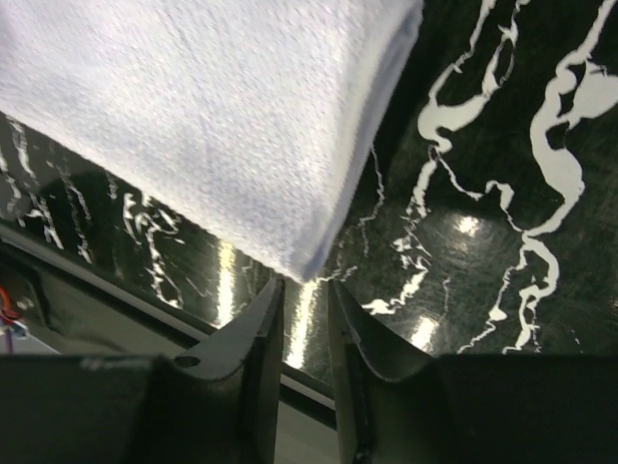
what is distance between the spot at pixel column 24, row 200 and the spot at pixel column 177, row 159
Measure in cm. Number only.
21.3
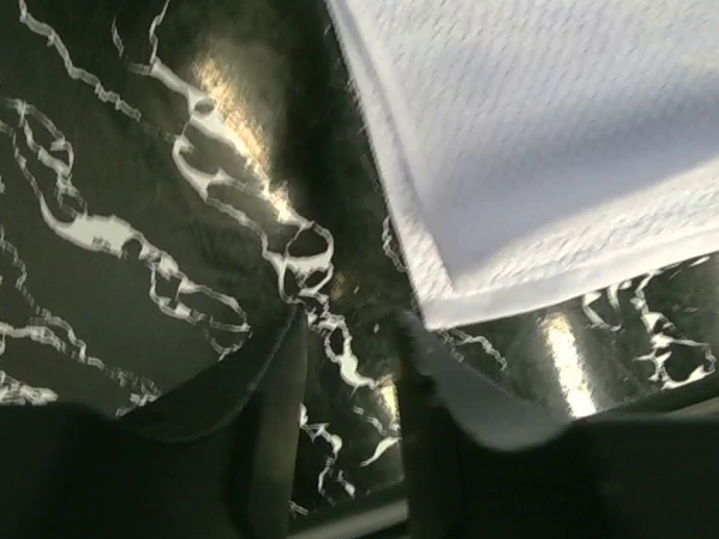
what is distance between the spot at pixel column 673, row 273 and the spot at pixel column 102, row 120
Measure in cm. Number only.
22.5
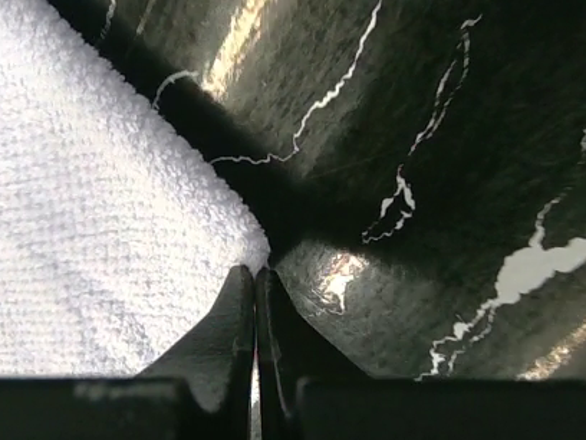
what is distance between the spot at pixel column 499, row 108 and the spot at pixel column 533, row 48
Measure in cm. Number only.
1.5
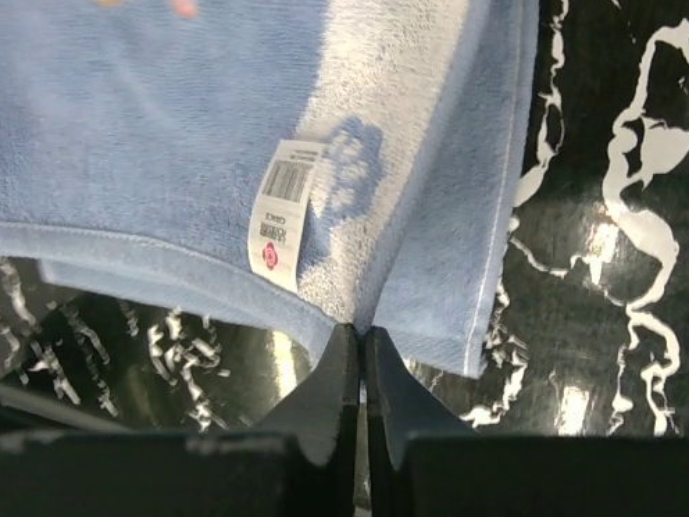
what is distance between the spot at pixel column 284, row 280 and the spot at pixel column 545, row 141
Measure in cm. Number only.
10.0
